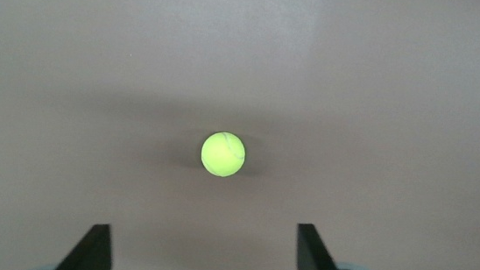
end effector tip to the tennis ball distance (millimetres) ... 331
